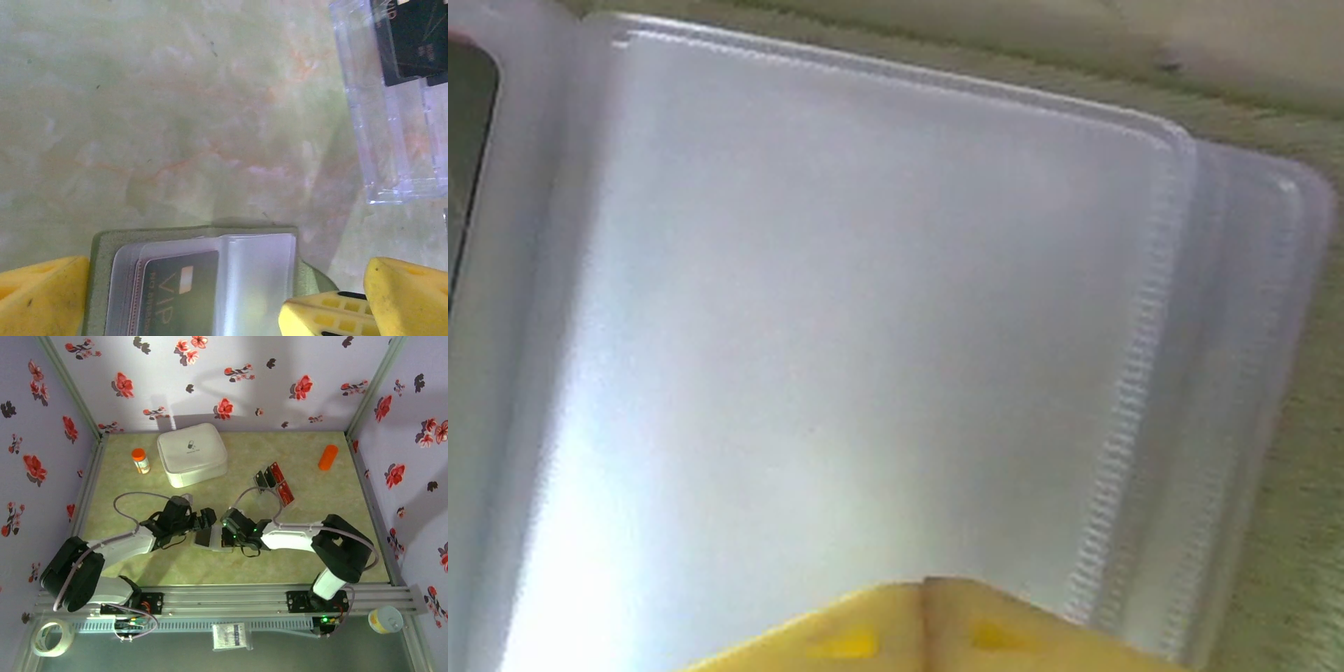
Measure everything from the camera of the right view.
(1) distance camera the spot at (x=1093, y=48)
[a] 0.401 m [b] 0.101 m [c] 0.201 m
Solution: [b] 0.101 m
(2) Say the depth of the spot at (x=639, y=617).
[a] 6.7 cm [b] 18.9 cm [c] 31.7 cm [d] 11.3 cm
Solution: [d] 11.3 cm
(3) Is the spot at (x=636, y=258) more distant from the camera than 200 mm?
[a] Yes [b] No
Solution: [b] No
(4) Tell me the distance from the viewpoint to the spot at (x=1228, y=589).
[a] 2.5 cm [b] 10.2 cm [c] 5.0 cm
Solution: [b] 10.2 cm
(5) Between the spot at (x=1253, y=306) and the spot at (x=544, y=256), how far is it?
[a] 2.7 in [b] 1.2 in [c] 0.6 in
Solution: [a] 2.7 in
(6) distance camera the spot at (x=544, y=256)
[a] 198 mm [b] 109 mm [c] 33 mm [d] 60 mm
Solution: [b] 109 mm
